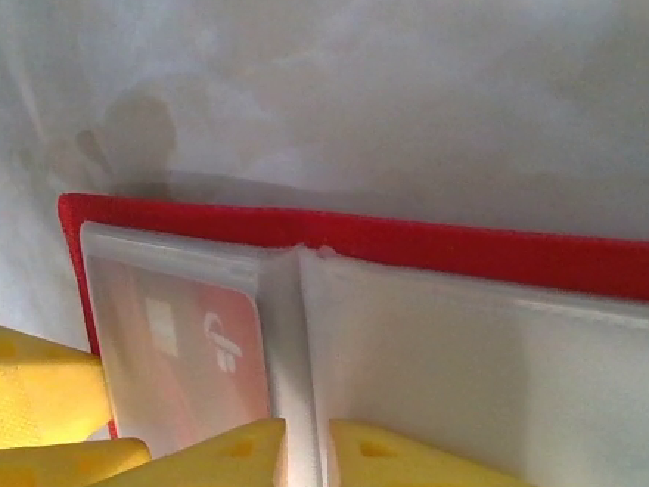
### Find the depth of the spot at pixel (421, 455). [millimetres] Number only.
77

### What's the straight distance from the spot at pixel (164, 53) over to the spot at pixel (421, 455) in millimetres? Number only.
83

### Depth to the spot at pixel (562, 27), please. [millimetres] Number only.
63

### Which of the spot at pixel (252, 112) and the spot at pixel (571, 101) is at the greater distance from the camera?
spot at pixel (252, 112)

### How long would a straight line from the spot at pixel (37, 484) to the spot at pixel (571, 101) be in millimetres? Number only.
100

